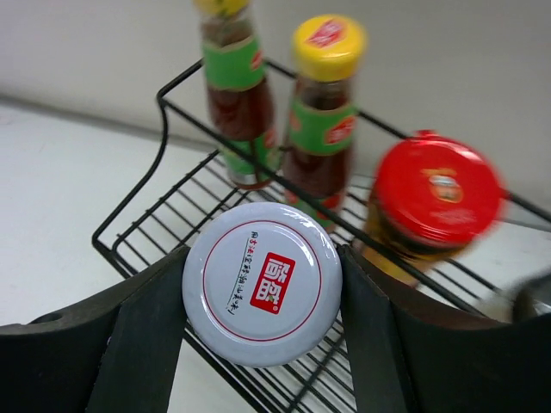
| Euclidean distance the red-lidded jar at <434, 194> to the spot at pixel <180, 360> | 14 inches. |
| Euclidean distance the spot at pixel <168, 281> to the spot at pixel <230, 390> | 13 inches. |
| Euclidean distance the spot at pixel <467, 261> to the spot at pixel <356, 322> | 16 inches. |
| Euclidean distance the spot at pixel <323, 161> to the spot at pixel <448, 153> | 3 inches. |
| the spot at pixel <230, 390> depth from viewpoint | 15 inches. |
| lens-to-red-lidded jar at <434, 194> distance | 7 inches. |
